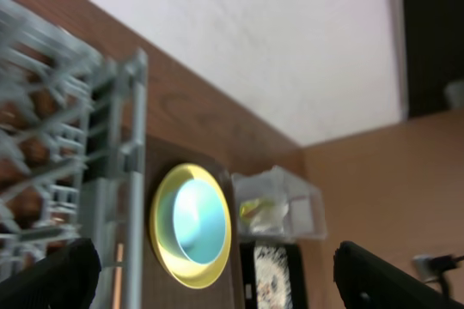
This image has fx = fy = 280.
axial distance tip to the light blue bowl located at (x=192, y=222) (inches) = 11
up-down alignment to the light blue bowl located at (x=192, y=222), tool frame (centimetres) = 22 down
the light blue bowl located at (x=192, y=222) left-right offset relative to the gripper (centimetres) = 4 left
